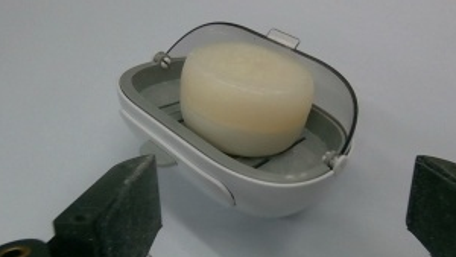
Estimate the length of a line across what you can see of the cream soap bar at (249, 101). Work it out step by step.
Actual size ~ 6.2 cm
Opposite edges: (181, 76), (304, 121)
Apparent size = sqrt((304 - 181)**2 + (121 - 76)**2) = 131 px
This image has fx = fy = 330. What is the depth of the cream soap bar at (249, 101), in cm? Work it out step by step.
Depth = focal length * actual size / apparent size = 330 * 6.2 / 131 = 15.6 cm
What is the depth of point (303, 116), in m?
0.159
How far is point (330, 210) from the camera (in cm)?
18.4
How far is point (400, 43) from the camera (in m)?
0.251
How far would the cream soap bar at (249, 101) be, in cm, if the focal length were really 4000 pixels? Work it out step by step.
Depth = focal length * actual size / apparent size = 4000 * 6.2 / 131 = 189.3 cm
